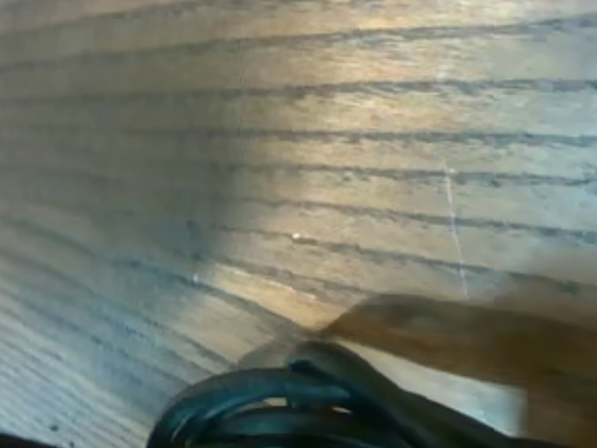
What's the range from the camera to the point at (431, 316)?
10.9 cm

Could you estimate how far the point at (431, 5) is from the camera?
9.9 cm

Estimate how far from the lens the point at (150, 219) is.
14.6 cm

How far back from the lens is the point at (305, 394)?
10.9 cm

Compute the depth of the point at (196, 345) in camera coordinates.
14.5 cm

